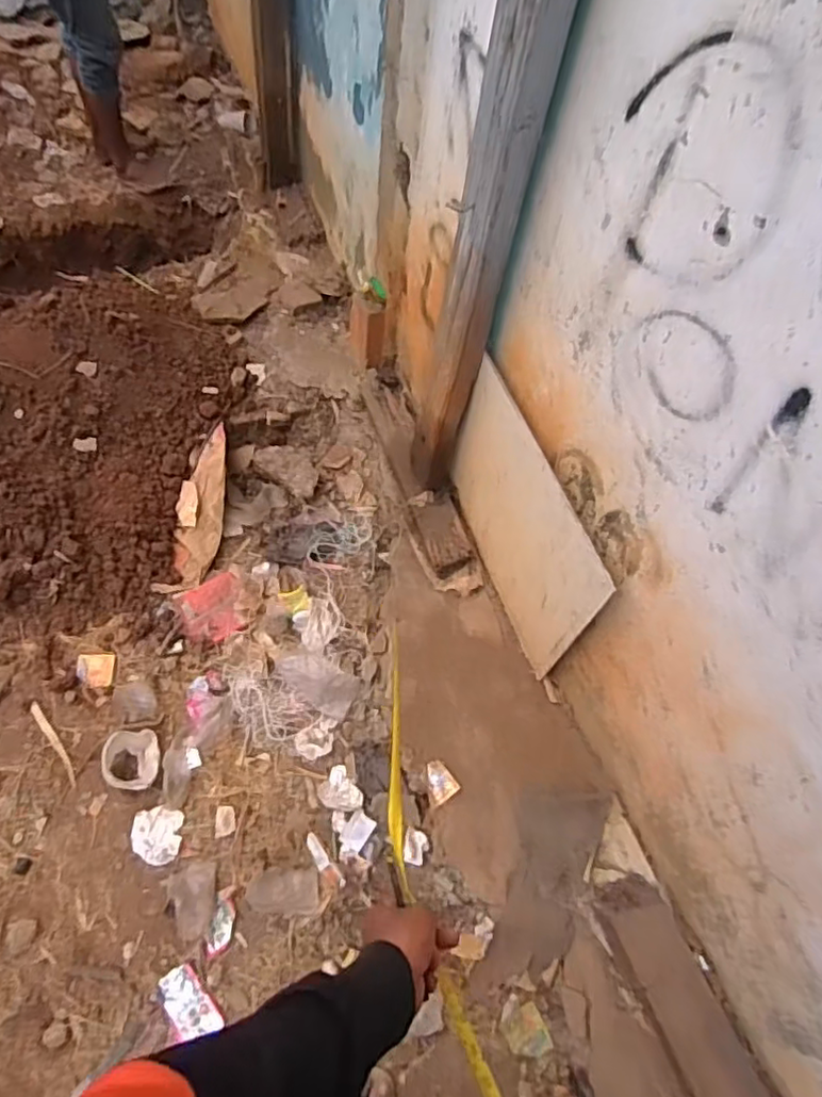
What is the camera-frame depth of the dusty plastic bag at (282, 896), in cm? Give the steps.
Edges: (244, 896), (320, 895)
Actual size parallel to the image plane ≈ 15.3 cm
Apparent size = √((320 - 244)² + (896 - 895)²) = 76 px
Focal length ≈ 660 px
Depth = focal length · actual size / apparent size = 660 · 15.3 / 76 = 132.9 cm
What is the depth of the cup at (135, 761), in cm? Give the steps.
Edges: (131, 730), (131, 792)
Actual size parallel to the image plane ≈ 13.2 cm
Apparent size = 792 - 730 = 62 px
Depth = focal length · actual size / apparent size = 660 · 13.2 / 62 = 140.5 cm
